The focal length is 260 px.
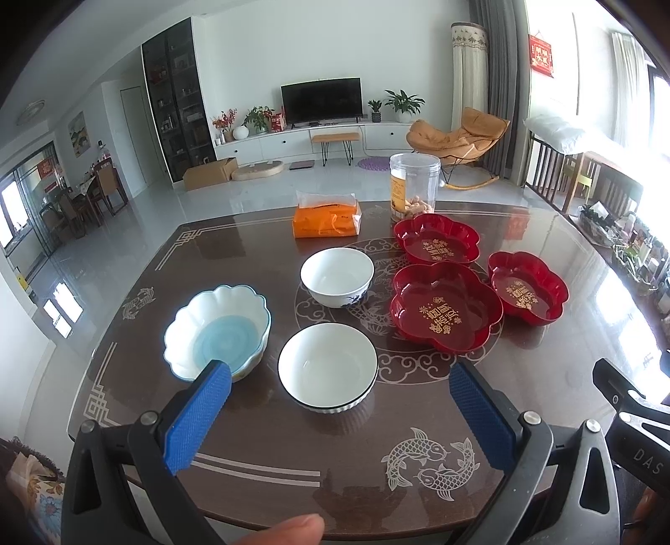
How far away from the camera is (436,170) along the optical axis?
479mm

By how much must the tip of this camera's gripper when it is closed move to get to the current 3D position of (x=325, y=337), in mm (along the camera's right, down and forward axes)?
(-17, 26, 187)

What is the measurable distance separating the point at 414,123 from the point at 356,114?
830mm

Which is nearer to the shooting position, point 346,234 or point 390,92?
point 346,234

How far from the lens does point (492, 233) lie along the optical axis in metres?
0.543

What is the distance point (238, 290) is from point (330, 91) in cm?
279.5

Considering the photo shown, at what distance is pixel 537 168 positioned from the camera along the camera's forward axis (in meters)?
1.667

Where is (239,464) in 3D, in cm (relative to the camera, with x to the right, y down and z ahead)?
(-12.1, 21.4, 24.4)

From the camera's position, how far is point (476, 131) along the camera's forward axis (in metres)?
1.763

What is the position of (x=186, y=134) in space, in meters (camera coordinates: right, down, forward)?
(-1.896, -1.914, 2.359)

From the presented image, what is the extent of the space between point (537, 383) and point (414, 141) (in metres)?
2.061

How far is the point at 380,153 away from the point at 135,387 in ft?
9.568

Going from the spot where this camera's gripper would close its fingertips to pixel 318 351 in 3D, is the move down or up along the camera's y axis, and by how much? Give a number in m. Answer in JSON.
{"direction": "down", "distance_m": 0.044}

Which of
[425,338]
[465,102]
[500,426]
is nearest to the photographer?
[500,426]

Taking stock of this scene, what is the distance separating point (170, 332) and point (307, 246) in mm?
330

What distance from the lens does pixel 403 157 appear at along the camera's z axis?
1.698ft

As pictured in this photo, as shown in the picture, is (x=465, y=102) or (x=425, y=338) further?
(x=465, y=102)

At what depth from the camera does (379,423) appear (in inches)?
10.92

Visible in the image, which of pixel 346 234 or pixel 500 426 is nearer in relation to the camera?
pixel 500 426

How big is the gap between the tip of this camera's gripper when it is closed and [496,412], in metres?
0.082

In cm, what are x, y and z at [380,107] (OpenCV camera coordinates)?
(45.3, -198.8, 230.1)

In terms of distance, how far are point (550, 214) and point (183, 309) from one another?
1.035m

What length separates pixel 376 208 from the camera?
0.651 metres

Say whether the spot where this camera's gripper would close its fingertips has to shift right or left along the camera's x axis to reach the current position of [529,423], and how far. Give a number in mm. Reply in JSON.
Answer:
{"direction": "right", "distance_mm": 64}

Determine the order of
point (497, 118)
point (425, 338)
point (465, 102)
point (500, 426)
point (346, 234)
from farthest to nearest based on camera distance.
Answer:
point (465, 102), point (497, 118), point (346, 234), point (425, 338), point (500, 426)

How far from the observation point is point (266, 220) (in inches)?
25.97

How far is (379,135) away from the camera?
2424 millimetres
